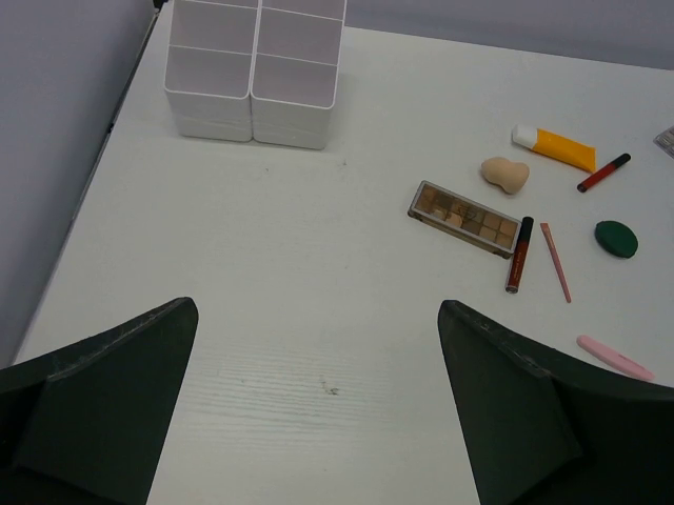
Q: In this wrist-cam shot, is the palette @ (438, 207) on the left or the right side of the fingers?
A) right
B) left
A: A
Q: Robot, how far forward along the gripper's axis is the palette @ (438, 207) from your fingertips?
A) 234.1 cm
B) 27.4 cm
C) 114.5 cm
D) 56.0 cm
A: B
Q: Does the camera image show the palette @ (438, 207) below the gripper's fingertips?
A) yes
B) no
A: B
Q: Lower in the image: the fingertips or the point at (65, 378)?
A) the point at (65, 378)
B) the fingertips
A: A
